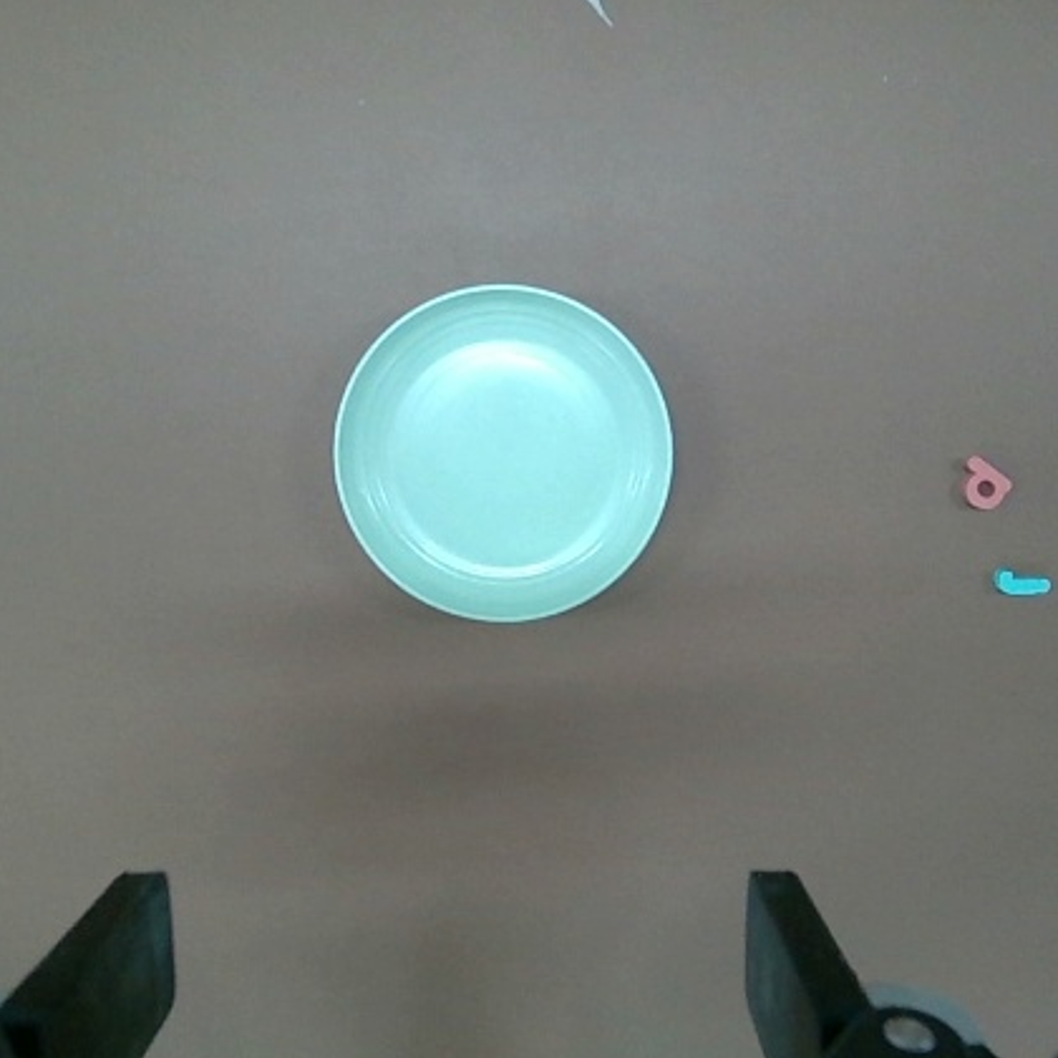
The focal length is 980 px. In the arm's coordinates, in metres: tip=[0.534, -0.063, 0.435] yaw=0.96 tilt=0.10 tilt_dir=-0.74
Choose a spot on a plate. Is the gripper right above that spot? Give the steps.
Plate: pixel (502, 449)
Where the gripper would land: (515, 494)
Gap right in the picture: about -0.007 m
Gap up in the picture: about 0.027 m
Picture right, in the arm's axes = (cos(yaw), sin(yaw)) = (cos(0.96), sin(0.96)) = (0.574, 0.819)
Picture up, in the arm's axes = (-sin(yaw), cos(yaw)) = (-0.819, 0.574)
Move = gap right * picture right + gap up * picture up = -0.007 * (0.574, 0.819) + 0.027 * (-0.819, 0.574) = (-0.026, 0.010) m
Goal = tip + move = (0.534, -0.063) + (-0.026, 0.010) = (0.508, -0.053) m
Length of the move = sqrt((-0.026)^2 + 0.010^2) = 0.028 m
Lined up (within 0.02 m)? 0.028 >= 0.02, so no
